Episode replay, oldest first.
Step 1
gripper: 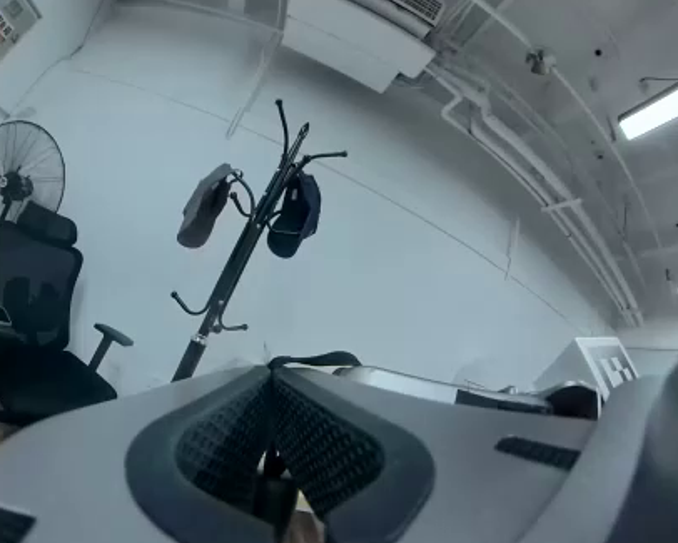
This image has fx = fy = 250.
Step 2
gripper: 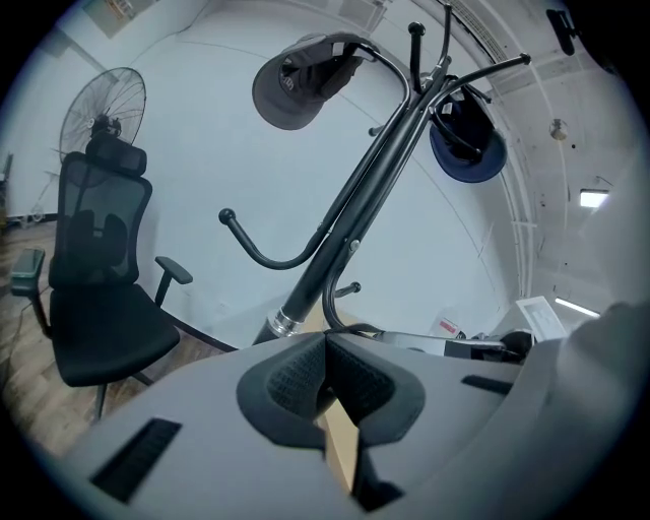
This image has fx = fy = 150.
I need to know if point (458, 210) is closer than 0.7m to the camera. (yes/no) No.
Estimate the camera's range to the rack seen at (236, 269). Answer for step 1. 0.71m.
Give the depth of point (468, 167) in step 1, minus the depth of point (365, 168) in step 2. 2.20m.
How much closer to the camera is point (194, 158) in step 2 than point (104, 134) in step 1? 0.44m.
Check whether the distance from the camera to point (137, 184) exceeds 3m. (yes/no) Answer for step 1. No.
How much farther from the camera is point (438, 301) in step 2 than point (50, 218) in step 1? 0.78m.
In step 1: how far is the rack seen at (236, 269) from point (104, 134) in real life 1.76m.
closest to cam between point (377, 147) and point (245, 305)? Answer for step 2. Point (377, 147).
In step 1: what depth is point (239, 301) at 1.51m.
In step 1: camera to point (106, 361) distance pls 1.16m.
